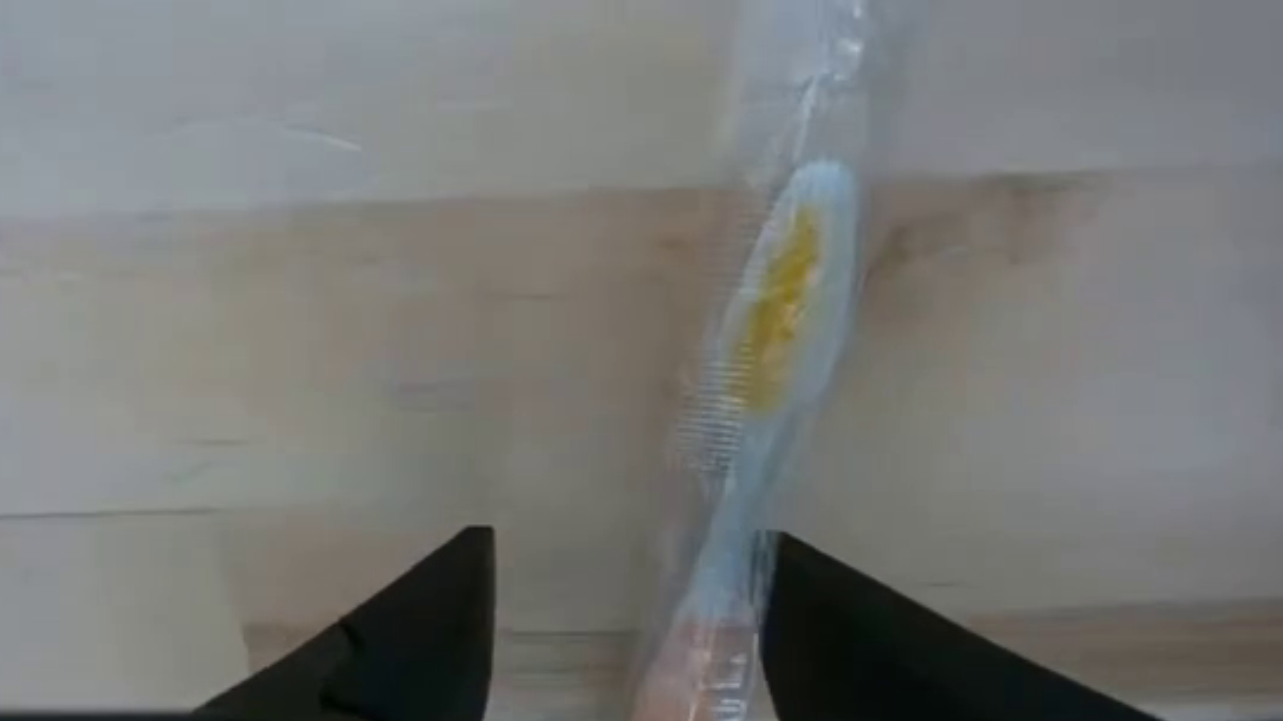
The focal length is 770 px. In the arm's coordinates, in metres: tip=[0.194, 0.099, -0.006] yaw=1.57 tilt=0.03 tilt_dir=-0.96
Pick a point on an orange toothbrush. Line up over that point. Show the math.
Orange toothbrush: at (754, 473)
Going straight down, the gripper lands at: (622, 531)
Offset right in the image ≈ 0.019 m
Offset up in the image ≈ 0.011 m
Image right, in the arm's axes = (cos(yaw), sin(yaw)) = (cos(1.57), sin(1.57)) = (0.001, 1.000)
Image up, in the arm's axes = (-sin(yaw), cos(yaw)) = (-1.000, 0.001)
Move = offset right · image right + offset up · image up = 0.019 · (0.001, 1.000) + 0.011 · (-1.000, 0.001) = (-0.011, 0.019) m
Target = tip + move = (0.194, 0.099) + (-0.011, 0.019) = (0.183, 0.118) m
Length of the move = √((-0.011)² + 0.019²) = 0.022 m
Lined up already (within 0.02 m)? 0.022 ≥ 0.02, so no
